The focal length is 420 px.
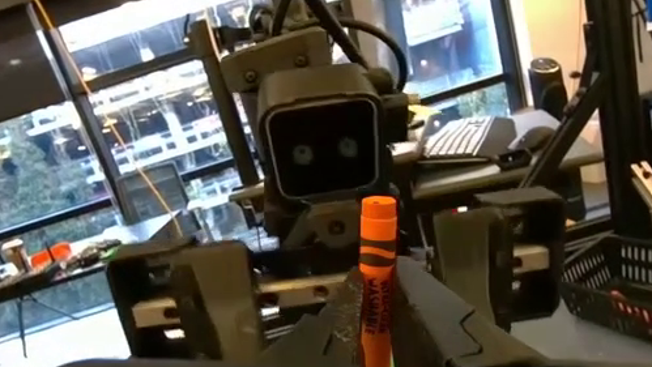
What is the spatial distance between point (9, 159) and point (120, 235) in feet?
5.223

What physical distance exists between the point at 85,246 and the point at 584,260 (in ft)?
6.903

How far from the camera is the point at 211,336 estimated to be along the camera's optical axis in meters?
0.148

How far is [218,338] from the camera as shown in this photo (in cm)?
14.6

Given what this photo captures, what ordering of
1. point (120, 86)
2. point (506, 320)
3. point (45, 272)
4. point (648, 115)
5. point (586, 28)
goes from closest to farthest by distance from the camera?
point (506, 320)
point (586, 28)
point (45, 272)
point (648, 115)
point (120, 86)

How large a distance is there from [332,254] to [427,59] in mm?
3327

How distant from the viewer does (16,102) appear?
2904mm

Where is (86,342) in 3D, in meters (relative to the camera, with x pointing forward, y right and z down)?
(2.802, -1.644, 1.096)

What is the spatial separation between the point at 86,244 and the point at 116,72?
1.503m

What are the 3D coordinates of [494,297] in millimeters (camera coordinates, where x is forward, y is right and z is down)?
(158, 64, 43)

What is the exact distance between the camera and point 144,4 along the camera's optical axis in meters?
2.947

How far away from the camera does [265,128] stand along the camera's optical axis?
16.7 cm

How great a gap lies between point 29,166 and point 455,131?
3153 mm

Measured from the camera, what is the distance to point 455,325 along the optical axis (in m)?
0.068

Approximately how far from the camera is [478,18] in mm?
3241

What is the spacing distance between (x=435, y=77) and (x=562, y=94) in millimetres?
1575

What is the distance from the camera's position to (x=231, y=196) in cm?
103.7

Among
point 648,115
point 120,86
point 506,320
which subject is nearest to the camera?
point 506,320

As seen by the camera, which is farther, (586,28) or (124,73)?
(124,73)

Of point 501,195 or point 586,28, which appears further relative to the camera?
point 586,28

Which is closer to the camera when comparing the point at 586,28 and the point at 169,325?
the point at 169,325

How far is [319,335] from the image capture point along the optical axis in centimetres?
6.6

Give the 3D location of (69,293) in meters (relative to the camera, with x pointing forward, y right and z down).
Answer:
(3.198, -1.996, 0.856)
